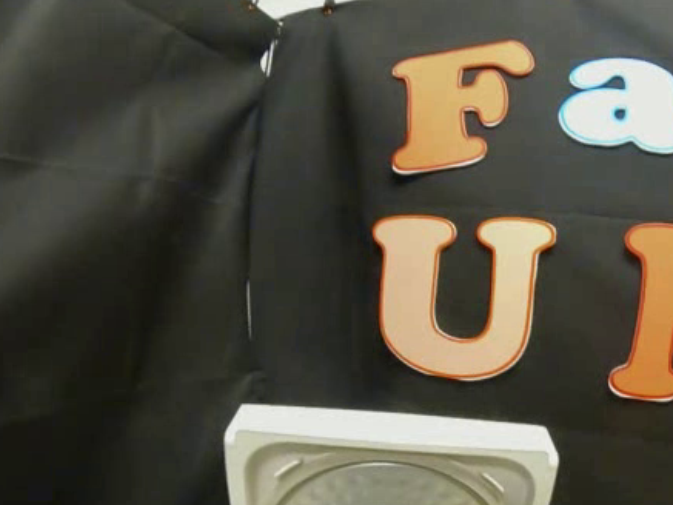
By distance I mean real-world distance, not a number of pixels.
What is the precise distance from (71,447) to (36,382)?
0.134 meters

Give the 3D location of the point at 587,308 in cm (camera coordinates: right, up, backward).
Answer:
(39.9, -9.0, -71.1)

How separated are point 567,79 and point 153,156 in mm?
774

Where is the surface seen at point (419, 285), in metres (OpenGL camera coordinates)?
(0.152, -0.068, -0.896)

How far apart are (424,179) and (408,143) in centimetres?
9.9

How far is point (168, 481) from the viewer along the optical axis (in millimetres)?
806

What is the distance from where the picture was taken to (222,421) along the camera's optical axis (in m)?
0.976

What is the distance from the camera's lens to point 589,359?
692 mm

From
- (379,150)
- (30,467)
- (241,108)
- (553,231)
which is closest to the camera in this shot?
(30,467)

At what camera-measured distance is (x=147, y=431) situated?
2.595ft

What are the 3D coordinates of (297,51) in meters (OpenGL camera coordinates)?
(-0.128, 0.608, -1.210)

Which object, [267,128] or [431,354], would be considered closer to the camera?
[431,354]

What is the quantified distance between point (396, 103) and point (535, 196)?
39.2 centimetres

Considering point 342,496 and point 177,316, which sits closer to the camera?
point 342,496

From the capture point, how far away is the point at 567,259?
0.746 metres

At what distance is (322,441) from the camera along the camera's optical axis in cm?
30.7

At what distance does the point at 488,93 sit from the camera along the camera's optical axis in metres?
0.899

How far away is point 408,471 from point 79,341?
23.49 inches

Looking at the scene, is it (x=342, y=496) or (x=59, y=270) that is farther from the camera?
(x=59, y=270)

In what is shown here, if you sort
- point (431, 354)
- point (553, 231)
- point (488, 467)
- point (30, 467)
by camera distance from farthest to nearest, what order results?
point (431, 354)
point (553, 231)
point (30, 467)
point (488, 467)

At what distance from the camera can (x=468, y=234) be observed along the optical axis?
85.6cm

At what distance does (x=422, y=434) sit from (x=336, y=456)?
0.064m

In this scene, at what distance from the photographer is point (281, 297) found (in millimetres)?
1084
